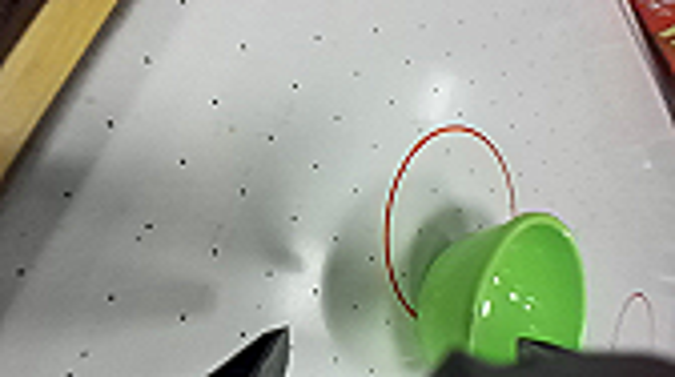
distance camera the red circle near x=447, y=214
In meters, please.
Maybe 0.219m.
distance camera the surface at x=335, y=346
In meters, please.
Maybe 0.175m.
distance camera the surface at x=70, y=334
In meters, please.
Maybe 0.117m.
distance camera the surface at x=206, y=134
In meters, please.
Maybe 0.140m.
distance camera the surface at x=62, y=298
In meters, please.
Maybe 0.115m.
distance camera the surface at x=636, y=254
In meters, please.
Maybe 0.413m.
